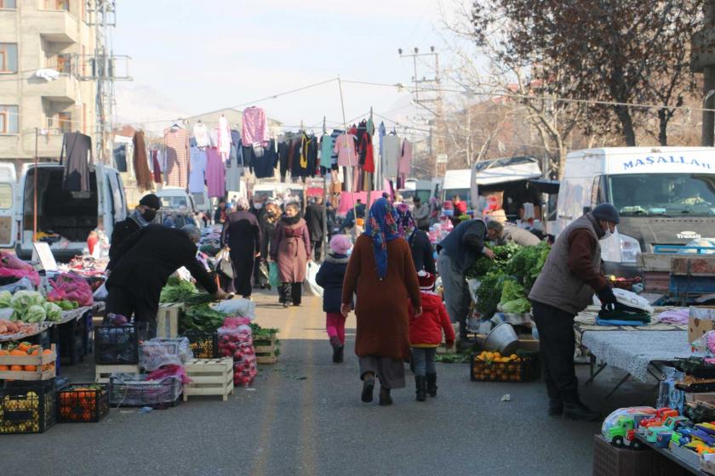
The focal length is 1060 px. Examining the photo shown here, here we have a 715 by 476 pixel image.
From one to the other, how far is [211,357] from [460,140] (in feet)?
225

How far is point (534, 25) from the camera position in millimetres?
28172

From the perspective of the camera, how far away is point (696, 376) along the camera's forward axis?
6719 mm

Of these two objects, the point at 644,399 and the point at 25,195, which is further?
the point at 25,195

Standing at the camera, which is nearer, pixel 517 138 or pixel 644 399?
pixel 644 399

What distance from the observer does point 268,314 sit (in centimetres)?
1861

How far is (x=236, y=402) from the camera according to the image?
10484mm

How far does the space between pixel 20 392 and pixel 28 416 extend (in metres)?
0.22

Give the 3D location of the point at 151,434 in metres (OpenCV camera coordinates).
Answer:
(-1.73, 1.66, 8.91)

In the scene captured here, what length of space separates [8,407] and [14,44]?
1783 inches

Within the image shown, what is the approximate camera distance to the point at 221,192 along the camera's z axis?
102 feet

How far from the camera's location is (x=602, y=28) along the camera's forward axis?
26422 mm

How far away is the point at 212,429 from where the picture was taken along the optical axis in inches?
359

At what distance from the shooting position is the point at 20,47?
50.7 meters

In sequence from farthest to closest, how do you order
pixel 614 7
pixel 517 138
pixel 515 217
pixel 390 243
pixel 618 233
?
pixel 517 138 > pixel 515 217 > pixel 614 7 > pixel 618 233 > pixel 390 243

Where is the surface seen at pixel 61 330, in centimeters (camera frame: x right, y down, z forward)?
(-353, 110, 1265)

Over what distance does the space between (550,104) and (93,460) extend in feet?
113

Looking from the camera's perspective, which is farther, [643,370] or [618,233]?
[618,233]

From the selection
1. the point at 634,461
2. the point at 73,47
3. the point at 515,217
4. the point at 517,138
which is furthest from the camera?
the point at 517,138

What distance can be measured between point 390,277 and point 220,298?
2325 millimetres

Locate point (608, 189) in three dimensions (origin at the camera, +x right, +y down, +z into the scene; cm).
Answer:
(432, -83, 1828)

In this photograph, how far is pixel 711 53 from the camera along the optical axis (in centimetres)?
2589

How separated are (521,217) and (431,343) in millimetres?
25298
